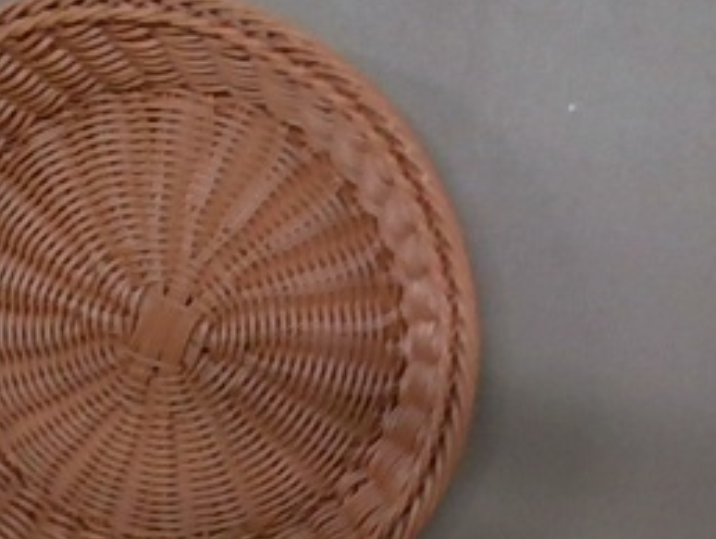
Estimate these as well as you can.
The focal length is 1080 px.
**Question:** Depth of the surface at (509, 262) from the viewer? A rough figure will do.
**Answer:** 20 inches

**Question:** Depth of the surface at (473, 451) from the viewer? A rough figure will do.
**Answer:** 20 inches

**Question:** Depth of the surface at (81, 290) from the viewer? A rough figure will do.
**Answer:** 21 inches

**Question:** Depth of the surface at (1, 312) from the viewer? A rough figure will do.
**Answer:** 21 inches

